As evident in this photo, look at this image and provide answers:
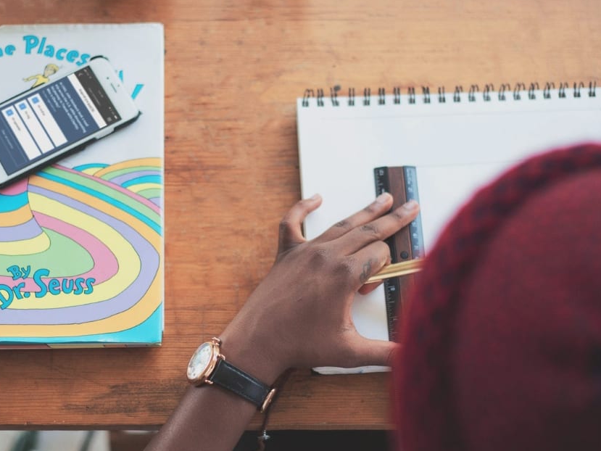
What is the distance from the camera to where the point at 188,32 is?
751mm

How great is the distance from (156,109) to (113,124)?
5 centimetres

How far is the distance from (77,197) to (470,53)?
0.46 m

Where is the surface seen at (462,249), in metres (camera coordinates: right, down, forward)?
(0.08, 0.01, 0.35)

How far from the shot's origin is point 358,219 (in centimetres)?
67

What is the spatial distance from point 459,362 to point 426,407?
3 centimetres

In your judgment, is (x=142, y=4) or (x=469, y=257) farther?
(x=142, y=4)

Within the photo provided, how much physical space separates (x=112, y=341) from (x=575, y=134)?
52 centimetres

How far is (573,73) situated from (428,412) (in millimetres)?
551

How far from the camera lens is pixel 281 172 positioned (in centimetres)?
72

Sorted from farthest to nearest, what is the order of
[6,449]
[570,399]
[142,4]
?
[6,449]
[142,4]
[570,399]

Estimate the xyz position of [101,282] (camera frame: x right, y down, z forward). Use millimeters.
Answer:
(-196, 56, 653)

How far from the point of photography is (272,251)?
2.29ft

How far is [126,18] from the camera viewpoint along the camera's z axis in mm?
750

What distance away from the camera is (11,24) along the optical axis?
2.41ft

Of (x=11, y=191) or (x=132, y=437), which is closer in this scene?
(x=11, y=191)

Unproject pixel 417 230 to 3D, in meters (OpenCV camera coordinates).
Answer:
(0.12, 0.00, 0.69)

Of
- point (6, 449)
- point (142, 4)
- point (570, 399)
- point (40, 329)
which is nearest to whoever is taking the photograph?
point (570, 399)

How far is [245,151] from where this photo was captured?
723mm

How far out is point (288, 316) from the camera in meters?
0.64

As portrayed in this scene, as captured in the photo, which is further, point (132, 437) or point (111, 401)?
point (132, 437)

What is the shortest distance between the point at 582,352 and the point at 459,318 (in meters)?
0.06

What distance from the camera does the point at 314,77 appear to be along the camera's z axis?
0.75 m
